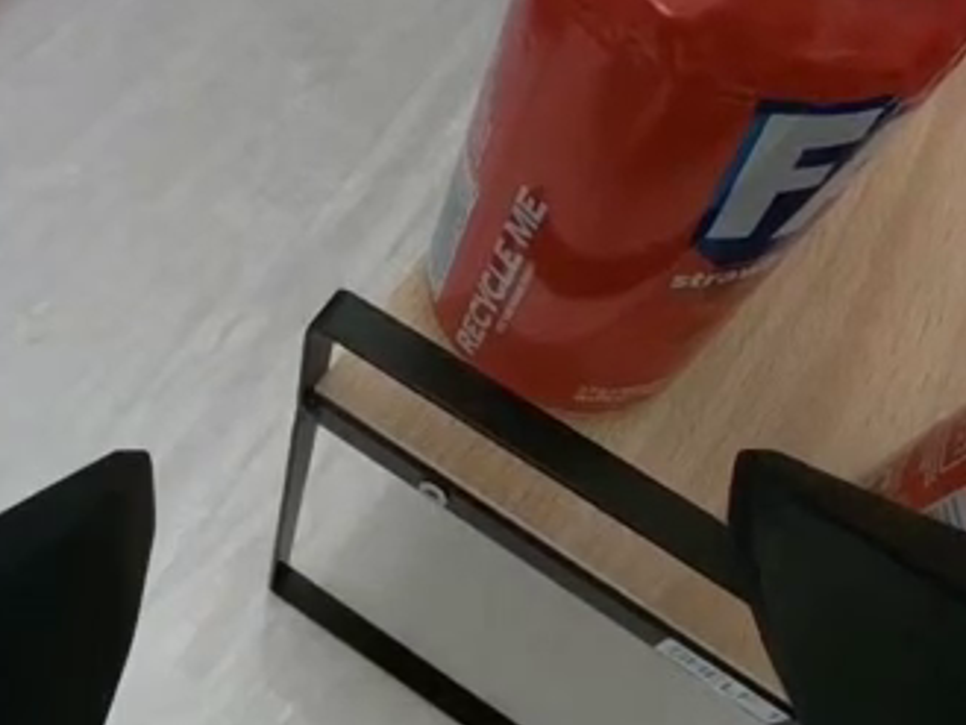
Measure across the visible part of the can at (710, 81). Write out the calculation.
True size ≈ 5.6 cm
Edges: (510, 14), (877, 137)
Size in pixels = √((877 - 510)² + (137 - 14)²) = 387 px
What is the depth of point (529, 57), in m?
0.15
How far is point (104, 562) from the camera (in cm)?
9.2
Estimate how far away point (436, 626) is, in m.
0.33
